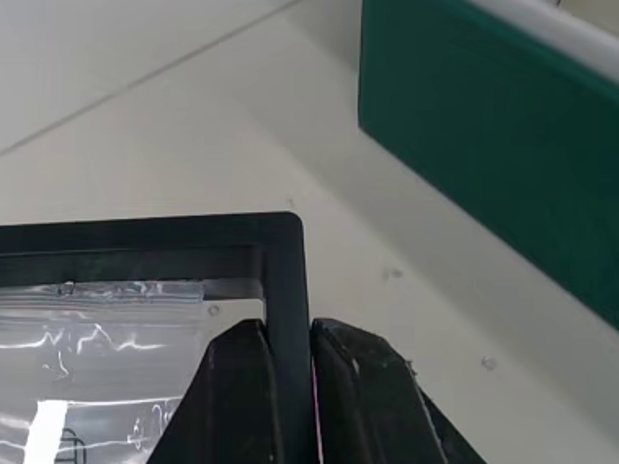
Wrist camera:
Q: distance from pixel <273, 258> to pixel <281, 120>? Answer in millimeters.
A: approximately 123 mm
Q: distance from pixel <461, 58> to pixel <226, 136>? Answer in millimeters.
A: approximately 84 mm
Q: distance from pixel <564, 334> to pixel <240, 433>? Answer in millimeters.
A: approximately 123 mm
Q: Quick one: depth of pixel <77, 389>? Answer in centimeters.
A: approximately 10.1 cm
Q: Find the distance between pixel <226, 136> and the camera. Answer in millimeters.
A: approximately 214 mm
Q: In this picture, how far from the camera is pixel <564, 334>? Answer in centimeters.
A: approximately 16.6 cm
